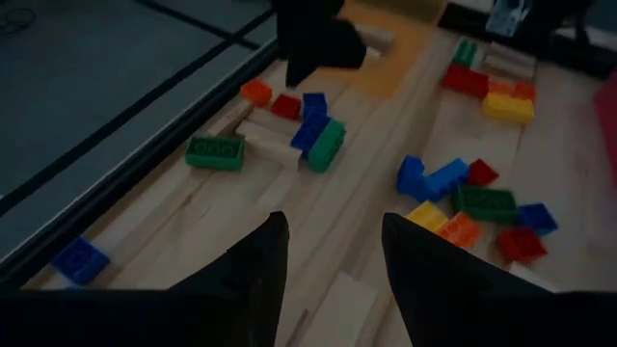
Where is the orange block at [255, 92] relative to my fingertips, in my own frame? Report lengths in centimeters. Return JSON. Count right and down and forward as positive.
Answer:
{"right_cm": -8.8, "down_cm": -1.7, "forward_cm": 35.7}
Robot, how far are your fingertips from the small blue brick at [80, 261]? Report lengths in centimeters. Return JSON.
Answer:
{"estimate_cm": 29.1}
What's the fingertip-to-target distance if the target is the green brick at [213, 152]? Report lengths in centimeters. Return JSON.
Answer:
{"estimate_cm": 29.4}
